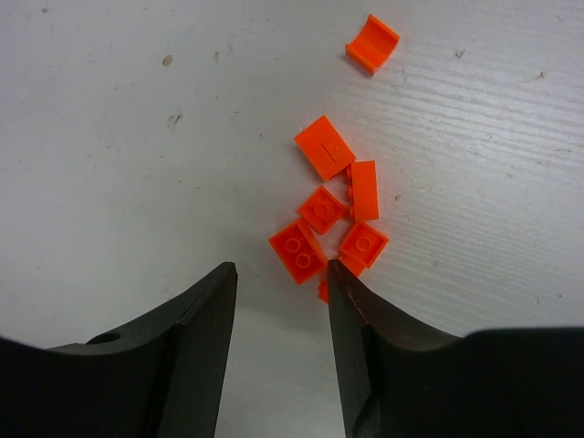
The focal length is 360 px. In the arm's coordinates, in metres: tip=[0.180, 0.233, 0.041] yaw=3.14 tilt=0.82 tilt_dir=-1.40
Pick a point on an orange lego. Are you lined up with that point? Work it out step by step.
Orange lego: at (321, 143)
Spot straight below the gripper: (286, 264)
Gap right in the picture ≈ 0.017 m
Gap up in the picture ≈ 0.050 m
Picture right, in the arm's axes = (cos(yaw), sin(yaw)) = (cos(3.14), sin(3.14)) = (-1.000, 0.002)
Picture up, in the arm's axes = (-sin(yaw), cos(yaw)) = (-0.002, -1.000)
Move = gap right × picture right + gap up × picture up = 0.017 × (-1.000, 0.002) + 0.050 × (-0.002, -1.000) = (-0.017, -0.050) m
New position = tip + move = (0.180, 0.233) + (-0.017, -0.050) = (0.163, 0.183) m
Length of the move = √((-0.017)² + (-0.050)²) = 0.053 m
Lined up (within 0.02 m)? 0.053 ≥ 0.02, so no
